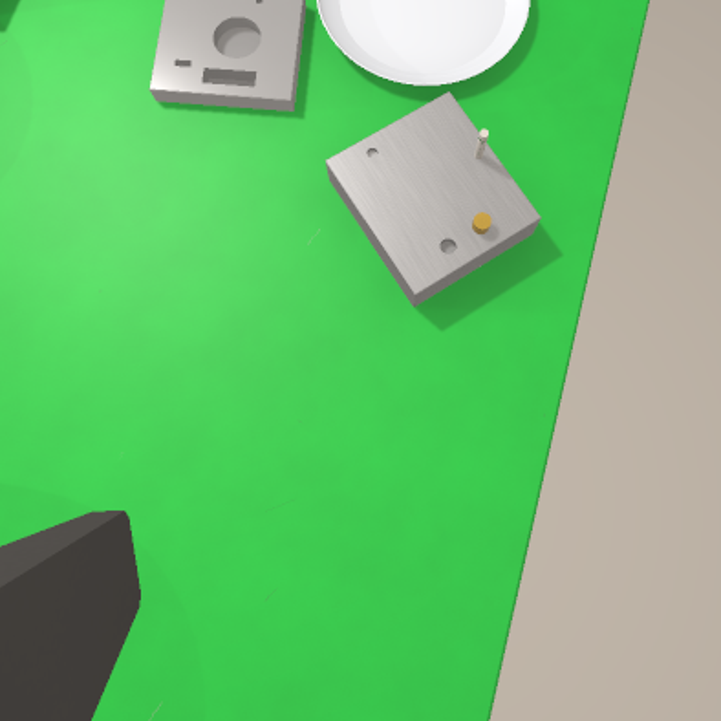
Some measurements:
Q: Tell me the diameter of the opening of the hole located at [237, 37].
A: ~3.1 centimetres
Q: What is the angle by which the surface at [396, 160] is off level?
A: ~0°
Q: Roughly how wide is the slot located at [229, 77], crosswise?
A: ~1.1 centimetres
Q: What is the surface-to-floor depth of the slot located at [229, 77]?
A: ~1.1 centimetres
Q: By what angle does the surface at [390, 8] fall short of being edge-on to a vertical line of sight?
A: ~90°
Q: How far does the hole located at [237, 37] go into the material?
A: ~1.0 centimetres
